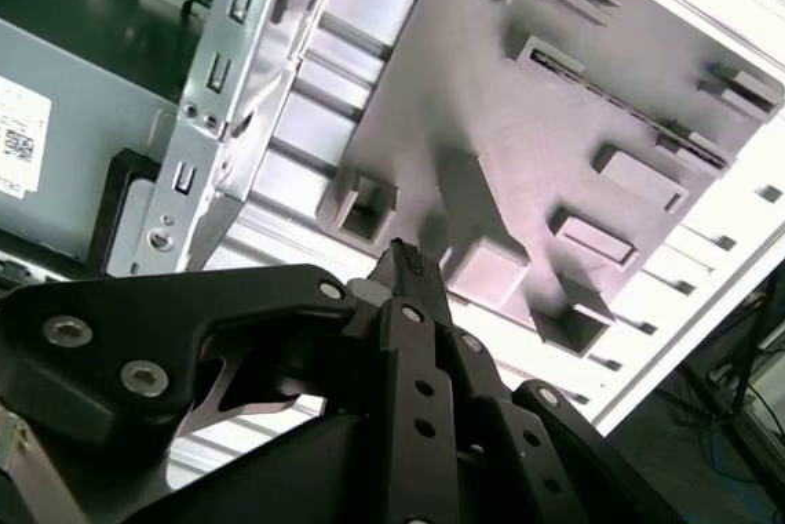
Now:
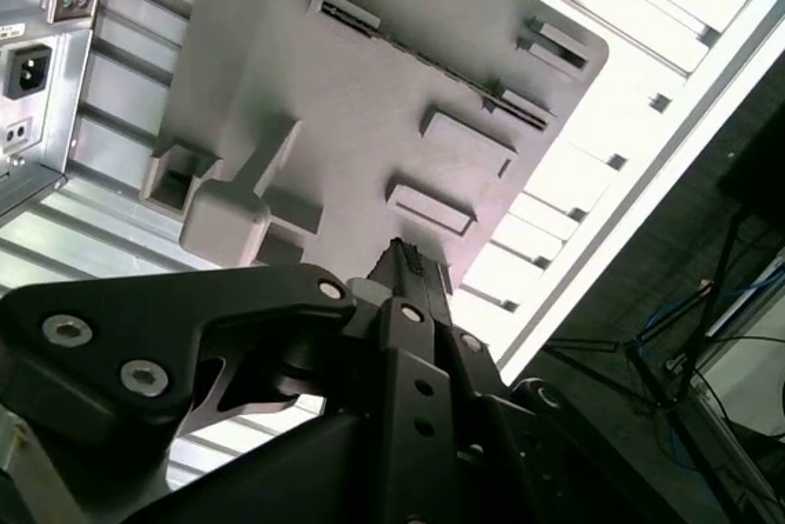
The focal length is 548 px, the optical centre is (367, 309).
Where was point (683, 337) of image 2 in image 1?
[728, 348]
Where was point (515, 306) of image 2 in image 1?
[654, 329]
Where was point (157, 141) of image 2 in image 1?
[337, 172]
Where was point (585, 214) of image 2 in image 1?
[735, 243]
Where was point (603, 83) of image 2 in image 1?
[773, 122]
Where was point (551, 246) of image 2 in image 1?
[698, 273]
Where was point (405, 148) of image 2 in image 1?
[579, 182]
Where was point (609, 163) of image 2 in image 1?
[763, 195]
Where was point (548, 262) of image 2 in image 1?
[692, 288]
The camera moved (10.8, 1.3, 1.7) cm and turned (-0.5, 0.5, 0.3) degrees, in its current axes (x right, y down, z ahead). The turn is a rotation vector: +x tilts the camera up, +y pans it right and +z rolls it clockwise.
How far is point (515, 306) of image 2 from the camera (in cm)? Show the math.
In image 1: (654, 329)
Lens distortion: small
Without the rotation = (654, 329) rotated by (0.5, -0.5, -0.3) degrees = (648, 323)
Shift in x = 648 - 515 = 133 px
Pixels from centre = 648 - 367 = 281 px
Depth = (focal length · move right - pixels from centre · move ahead) / shift = (548 · 10.8 - 281 · 1.7) / 133 = (5918.4 - 477.7) / 133 = 5440.7 / 133 = 40.9 cm
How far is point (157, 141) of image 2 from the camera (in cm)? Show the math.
In image 1: (337, 172)
Lens distortion: small
Without the rotation = (337, 172) rotated by (0.5, -0.5, -0.3) degrees = (331, 167)
Shift in x = 331 - 157 = 174 px
Pixels from centre = 331 - 367 = -36 px
Depth = (focal length · move right - pixels from centre · move ahead) / shift = (548 · 10.8 - (-36) · 1.7) / 174 = (5918.4 - (-61.2)) / 174 = 5979.6 / 174 = 34.4 cm
